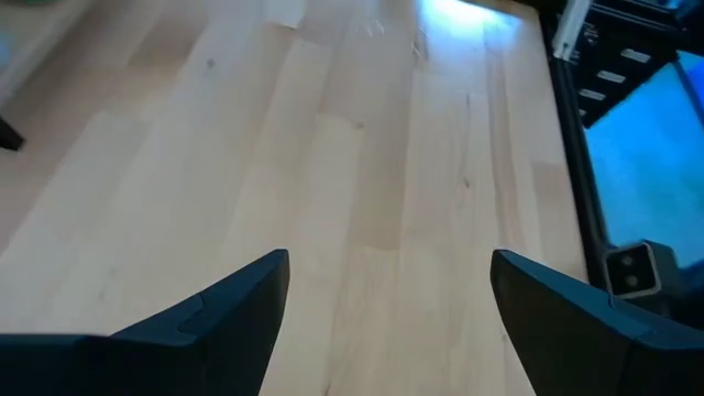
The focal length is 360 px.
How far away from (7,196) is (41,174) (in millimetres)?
26

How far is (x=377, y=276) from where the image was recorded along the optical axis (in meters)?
0.29

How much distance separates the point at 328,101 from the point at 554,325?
0.33 m

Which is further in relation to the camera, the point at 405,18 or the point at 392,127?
the point at 405,18

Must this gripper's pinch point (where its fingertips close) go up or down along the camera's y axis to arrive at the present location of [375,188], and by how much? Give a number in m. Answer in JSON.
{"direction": "up", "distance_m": 0.031}

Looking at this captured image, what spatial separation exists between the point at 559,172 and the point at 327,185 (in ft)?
0.86

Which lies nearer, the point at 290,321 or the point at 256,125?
the point at 290,321

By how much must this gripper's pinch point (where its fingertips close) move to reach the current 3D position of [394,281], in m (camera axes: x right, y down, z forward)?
(0.022, 0.047, 0.185)

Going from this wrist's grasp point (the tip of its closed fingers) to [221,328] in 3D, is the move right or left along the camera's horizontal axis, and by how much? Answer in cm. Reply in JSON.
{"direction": "left", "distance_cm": 3.4}

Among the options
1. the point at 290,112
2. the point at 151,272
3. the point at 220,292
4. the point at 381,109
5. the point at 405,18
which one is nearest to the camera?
the point at 220,292

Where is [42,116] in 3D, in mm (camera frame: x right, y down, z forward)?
(-264, -72, 297)

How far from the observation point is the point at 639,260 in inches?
11.85

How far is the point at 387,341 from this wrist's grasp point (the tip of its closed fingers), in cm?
18.5

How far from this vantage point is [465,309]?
0.30 metres

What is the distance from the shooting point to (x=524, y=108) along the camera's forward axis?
16.84 inches

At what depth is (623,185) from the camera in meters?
1.59

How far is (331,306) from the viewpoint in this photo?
27.5 centimetres

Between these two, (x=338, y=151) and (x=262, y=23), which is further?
(x=262, y=23)

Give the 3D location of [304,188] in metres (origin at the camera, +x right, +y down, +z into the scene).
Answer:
(-0.045, -0.012, 0.316)

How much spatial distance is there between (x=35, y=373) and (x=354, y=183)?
0.30 meters

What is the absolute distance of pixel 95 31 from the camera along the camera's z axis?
1.144ft

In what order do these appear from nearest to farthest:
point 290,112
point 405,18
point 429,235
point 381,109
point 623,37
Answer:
point 429,235
point 290,112
point 381,109
point 405,18
point 623,37

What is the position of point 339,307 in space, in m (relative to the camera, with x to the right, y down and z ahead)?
(-0.012, 0.082, 0.276)

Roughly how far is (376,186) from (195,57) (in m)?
0.23

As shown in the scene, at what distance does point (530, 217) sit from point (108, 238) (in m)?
0.37

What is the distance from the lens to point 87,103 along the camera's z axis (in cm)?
31.1

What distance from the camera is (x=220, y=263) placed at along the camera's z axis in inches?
10.72
